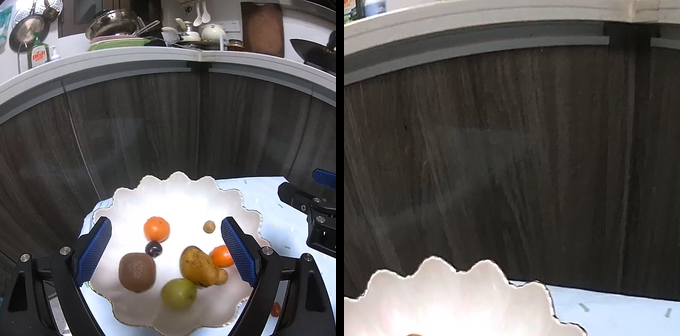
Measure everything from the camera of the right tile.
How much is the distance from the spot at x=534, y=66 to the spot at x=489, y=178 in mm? Approx. 175 millimeters
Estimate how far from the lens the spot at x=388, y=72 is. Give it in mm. Approx. 393 millimeters
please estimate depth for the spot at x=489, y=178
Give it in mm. Approx. 491 millimeters
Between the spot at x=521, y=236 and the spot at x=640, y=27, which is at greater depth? The spot at x=521, y=236
